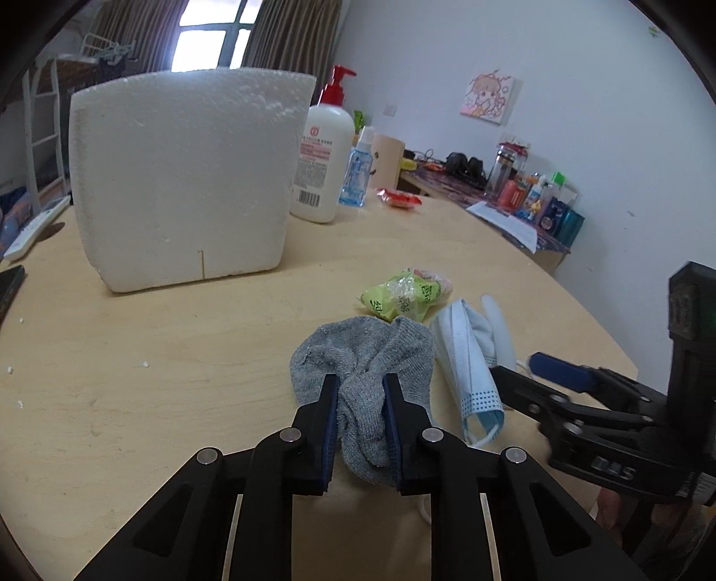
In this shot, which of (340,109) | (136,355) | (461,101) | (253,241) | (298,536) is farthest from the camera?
(461,101)

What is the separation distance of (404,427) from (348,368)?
0.147 ft

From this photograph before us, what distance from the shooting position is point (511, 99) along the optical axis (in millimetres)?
884

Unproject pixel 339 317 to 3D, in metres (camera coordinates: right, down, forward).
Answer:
(-0.016, 0.005, 0.206)

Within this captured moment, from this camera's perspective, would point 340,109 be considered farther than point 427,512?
Yes

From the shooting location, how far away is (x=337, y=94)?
236 mm

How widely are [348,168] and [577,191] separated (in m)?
1.00

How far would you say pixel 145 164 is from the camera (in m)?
0.11

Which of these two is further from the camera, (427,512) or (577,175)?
(577,175)

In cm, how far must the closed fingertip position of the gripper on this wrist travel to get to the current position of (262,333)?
8.2

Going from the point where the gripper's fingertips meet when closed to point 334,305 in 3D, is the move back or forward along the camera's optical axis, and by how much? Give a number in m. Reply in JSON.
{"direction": "forward", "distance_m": 0.084}

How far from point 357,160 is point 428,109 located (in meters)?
1.52

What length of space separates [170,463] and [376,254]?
27.1 centimetres

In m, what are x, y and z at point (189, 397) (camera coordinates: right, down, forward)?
(-0.094, 0.047, 0.125)

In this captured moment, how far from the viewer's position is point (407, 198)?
1.462ft

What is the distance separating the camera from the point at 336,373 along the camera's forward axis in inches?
4.81

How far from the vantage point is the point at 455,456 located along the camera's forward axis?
0.215ft

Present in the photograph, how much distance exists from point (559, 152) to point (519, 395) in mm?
1231

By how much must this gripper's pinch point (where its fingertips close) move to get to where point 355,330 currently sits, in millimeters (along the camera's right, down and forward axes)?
(-2, -25, 5)

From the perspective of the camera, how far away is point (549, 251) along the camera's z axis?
663 millimetres

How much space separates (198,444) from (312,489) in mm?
84

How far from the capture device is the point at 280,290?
213 mm

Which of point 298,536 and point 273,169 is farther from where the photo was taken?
point 273,169

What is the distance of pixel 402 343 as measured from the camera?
0.13 m

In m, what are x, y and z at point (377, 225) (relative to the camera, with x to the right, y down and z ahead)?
(0.025, -0.120, 0.371)

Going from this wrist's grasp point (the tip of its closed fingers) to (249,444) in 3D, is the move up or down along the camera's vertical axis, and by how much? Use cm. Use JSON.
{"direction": "down", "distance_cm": 3.1}

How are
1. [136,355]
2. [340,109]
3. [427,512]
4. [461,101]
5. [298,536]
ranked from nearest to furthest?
[298,536], [427,512], [136,355], [340,109], [461,101]
